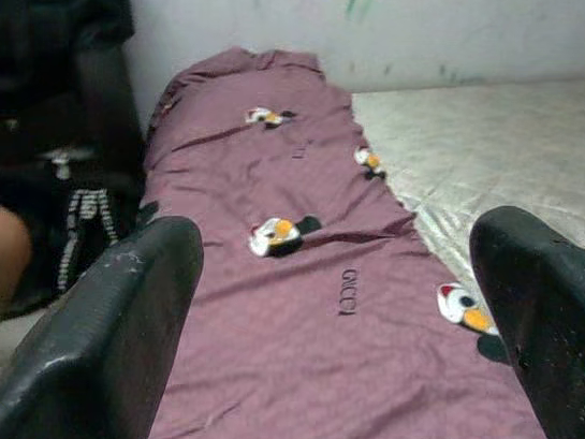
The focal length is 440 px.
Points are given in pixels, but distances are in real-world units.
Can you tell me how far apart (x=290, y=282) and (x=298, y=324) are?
3.08 inches

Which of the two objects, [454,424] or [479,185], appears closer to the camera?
[454,424]

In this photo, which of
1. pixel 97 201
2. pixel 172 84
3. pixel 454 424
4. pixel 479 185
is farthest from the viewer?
pixel 172 84

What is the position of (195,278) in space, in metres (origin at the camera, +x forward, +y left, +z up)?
(0.104, 0.023, -0.014)

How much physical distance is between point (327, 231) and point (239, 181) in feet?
0.85

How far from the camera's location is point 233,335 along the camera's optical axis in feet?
1.81

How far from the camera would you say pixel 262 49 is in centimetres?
130.0

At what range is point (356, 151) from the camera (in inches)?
36.62

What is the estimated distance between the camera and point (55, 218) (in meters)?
1.08

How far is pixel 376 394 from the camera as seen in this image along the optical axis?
1.541 feet

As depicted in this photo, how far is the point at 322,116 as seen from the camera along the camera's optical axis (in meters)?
1.11

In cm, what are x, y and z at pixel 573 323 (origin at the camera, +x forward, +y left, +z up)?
(6.4, -4.2, -1.6)

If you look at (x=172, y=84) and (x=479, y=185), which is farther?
(x=172, y=84)

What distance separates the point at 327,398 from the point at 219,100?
0.86 meters

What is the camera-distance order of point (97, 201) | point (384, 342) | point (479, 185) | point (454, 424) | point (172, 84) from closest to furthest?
point (454, 424)
point (384, 342)
point (479, 185)
point (97, 201)
point (172, 84)

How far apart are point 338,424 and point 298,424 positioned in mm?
40

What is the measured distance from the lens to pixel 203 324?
57.1cm

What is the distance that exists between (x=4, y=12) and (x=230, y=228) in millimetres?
592

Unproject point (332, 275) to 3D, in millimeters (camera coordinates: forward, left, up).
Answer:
(631, -57, -80)

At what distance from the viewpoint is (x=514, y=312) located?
0.269 feet

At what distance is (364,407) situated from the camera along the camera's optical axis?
0.46m

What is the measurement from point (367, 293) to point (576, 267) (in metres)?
0.54

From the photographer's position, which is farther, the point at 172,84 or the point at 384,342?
the point at 172,84
